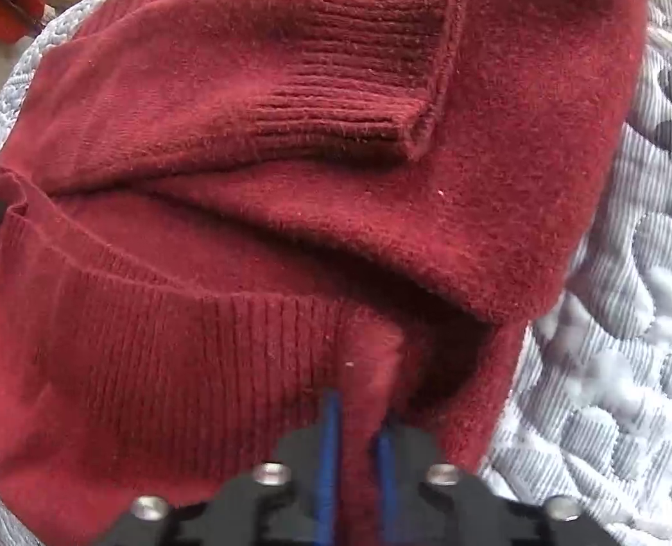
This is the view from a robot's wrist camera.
As far as I can tell, point x=234, y=146 is 143 mm from the camera.
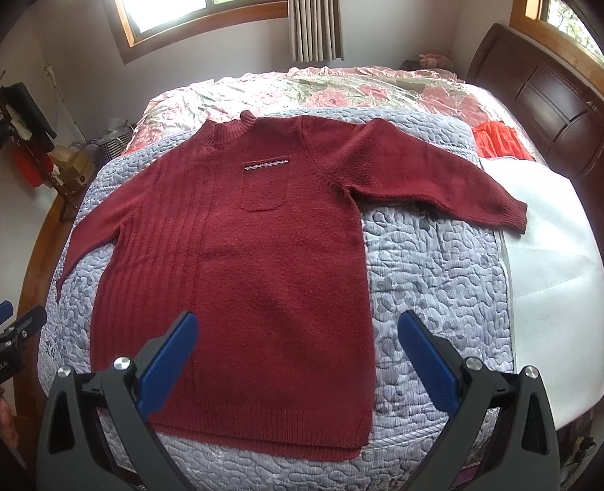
As far as I can tell, the dark red knit sweater @ x=242, y=272 is 335 mm from the camera.
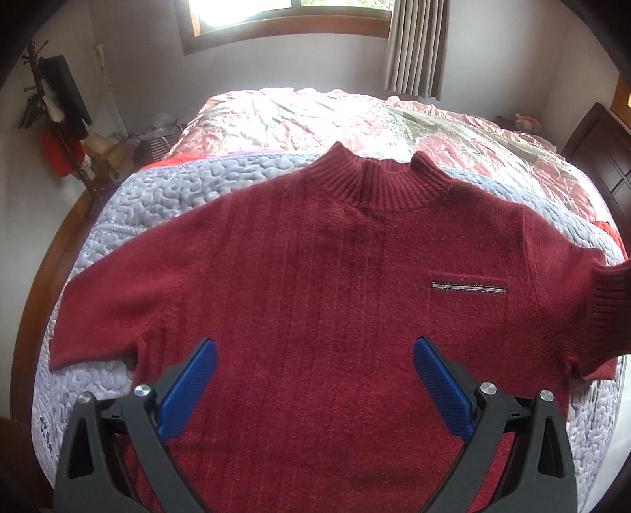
As far as I can tell, the pink floral satin cover @ x=355, y=118 is 776 mm from the camera.
